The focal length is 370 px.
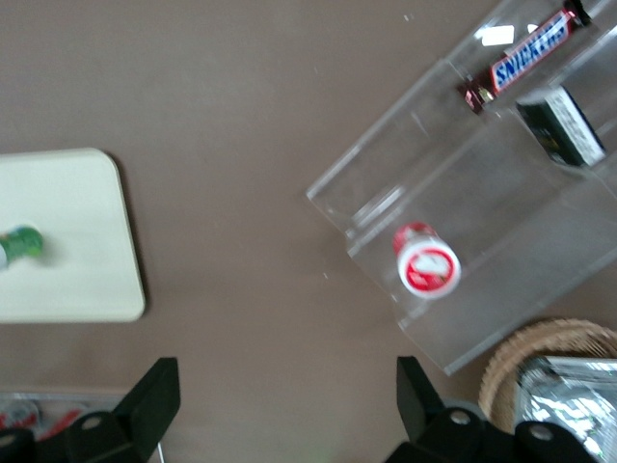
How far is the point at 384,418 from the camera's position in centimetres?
59.6

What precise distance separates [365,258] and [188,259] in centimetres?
26.4

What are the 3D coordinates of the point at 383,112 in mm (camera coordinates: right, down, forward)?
(89, -152, 472)

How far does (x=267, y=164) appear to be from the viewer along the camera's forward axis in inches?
19.96

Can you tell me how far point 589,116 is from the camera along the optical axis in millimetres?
441

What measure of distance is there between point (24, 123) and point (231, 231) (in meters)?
0.334

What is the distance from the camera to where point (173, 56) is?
18.97 inches

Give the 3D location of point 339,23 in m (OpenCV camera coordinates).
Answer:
(0.033, -0.255, 0.451)

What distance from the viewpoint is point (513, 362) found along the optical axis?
0.488 m

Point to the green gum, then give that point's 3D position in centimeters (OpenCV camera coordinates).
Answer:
[19, 244], at (-43.2, 1.8, 54.2)

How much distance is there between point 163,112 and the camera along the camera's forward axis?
50.3cm

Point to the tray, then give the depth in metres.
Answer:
(78, 275), 0.584 metres

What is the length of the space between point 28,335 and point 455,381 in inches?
27.89

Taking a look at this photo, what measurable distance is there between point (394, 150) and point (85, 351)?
59.8 centimetres

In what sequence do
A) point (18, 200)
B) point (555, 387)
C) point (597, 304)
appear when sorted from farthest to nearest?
point (18, 200)
point (597, 304)
point (555, 387)

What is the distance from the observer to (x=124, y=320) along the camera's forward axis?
0.596m

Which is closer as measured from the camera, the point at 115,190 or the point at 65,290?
the point at 115,190

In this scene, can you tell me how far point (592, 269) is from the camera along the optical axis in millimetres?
494

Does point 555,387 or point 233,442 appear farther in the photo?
point 233,442
